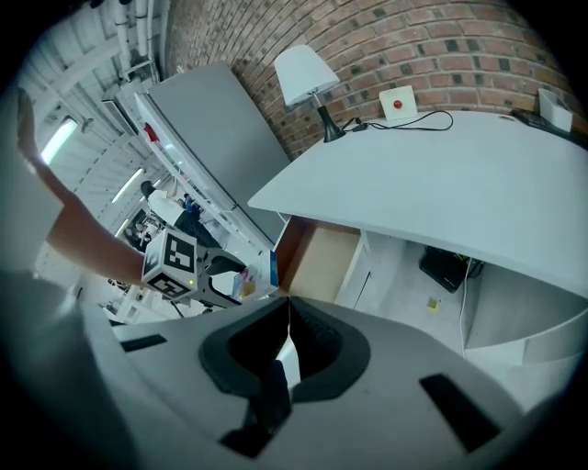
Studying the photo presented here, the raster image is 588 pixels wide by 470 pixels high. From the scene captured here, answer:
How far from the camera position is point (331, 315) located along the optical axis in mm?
71

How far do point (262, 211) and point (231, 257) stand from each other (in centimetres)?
60.6

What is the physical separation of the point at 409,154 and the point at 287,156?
2.856 feet

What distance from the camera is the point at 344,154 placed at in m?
0.326

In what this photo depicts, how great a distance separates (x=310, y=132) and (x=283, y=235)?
659 mm

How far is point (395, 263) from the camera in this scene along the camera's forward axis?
62.3cm

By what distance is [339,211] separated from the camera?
0.625 ft

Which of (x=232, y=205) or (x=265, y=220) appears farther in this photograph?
(x=265, y=220)

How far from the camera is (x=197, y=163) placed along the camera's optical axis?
1.915 ft

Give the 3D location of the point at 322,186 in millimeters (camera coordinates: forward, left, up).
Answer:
(267, -58, 90)

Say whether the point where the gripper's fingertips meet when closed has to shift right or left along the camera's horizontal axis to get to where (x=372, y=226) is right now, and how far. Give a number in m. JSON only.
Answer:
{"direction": "right", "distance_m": 0.097}

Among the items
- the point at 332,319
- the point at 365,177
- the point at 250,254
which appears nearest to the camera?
the point at 332,319

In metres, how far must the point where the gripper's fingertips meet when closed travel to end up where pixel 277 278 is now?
0.139

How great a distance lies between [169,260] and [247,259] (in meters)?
1.554

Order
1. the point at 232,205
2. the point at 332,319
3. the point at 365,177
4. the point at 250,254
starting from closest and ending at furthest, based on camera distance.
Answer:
the point at 332,319 < the point at 365,177 < the point at 232,205 < the point at 250,254

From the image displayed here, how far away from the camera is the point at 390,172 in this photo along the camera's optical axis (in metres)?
0.188

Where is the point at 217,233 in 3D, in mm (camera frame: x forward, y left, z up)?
(2782, 1620, -36)

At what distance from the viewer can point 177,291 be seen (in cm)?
16.2

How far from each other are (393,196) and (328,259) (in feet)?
1.079

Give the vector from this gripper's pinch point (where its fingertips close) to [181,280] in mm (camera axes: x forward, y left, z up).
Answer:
(48, 144, -13)

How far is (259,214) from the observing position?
86.8 cm

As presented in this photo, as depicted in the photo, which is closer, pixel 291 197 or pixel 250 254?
pixel 291 197

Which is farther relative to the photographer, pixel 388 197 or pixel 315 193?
pixel 315 193

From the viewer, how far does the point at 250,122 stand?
2.306 feet

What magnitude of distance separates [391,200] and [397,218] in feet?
0.112

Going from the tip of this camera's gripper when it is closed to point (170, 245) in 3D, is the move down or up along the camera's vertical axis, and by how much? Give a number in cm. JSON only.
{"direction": "up", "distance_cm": 3.4}

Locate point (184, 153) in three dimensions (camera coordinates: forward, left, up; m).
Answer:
(0.528, 0.533, 0.385)
